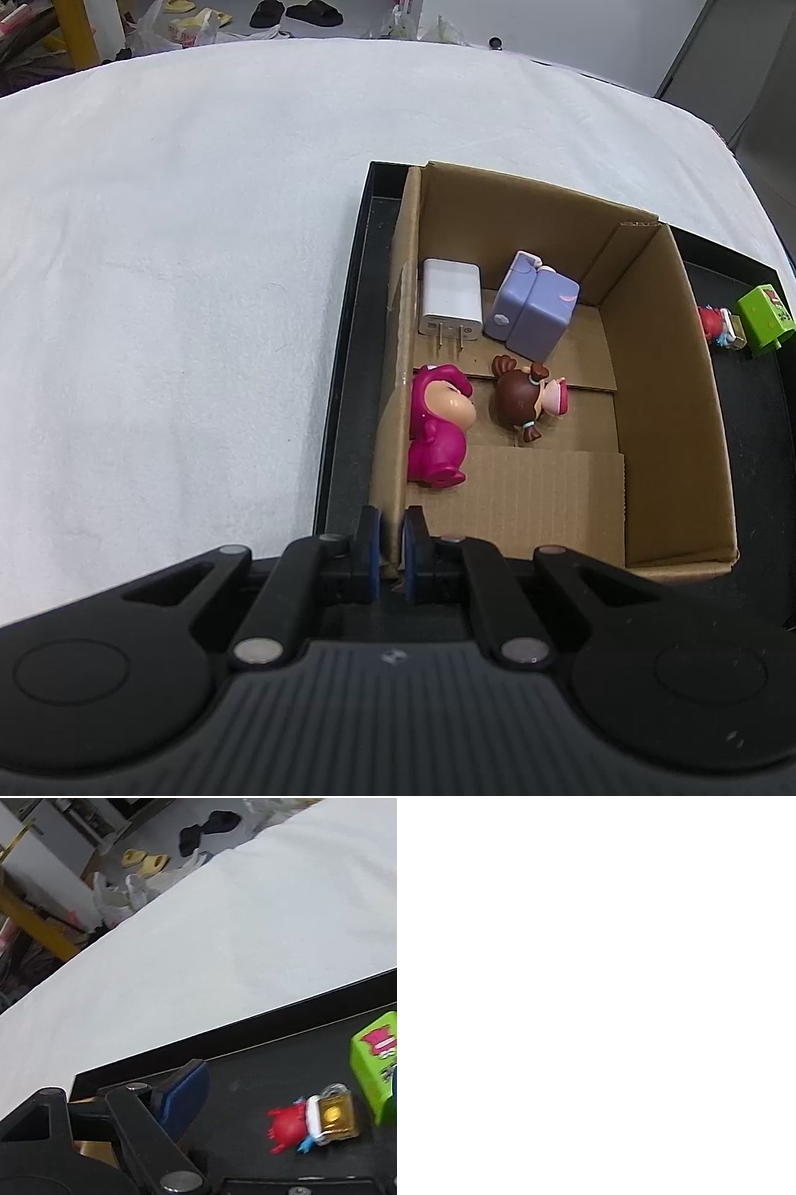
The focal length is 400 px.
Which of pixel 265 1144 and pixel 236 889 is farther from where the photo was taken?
pixel 236 889

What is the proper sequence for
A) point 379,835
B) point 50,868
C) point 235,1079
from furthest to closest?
point 50,868
point 379,835
point 235,1079

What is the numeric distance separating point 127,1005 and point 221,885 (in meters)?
0.216

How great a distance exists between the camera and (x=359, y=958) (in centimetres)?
32.1

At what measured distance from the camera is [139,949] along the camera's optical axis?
61.2 centimetres

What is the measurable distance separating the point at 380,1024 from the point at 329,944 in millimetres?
160

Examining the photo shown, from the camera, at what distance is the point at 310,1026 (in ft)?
0.978

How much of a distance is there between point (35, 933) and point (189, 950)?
111.8cm

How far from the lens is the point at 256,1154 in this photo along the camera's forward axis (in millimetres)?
274

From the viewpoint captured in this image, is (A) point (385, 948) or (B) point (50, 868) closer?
(A) point (385, 948)

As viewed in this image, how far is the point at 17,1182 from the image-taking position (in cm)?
5.9

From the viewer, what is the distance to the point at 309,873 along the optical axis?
1.422 ft

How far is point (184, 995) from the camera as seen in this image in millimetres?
468

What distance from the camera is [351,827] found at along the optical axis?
428mm

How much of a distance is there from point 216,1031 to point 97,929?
1.745 metres

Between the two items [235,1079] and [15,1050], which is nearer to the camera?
[235,1079]

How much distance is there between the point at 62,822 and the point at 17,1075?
102.02 inches

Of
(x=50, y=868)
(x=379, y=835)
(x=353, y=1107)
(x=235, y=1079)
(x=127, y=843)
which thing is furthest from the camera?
(x=127, y=843)

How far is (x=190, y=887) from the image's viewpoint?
2.010 ft

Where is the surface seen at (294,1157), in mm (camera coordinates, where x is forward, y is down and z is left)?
(252, 113, -61)

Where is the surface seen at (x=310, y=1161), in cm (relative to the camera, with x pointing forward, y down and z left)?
(24.3, 11.3, -7.0)

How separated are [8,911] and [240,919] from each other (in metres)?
1.172

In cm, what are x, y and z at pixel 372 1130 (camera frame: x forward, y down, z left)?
(22.5, 8.8, -10.7)
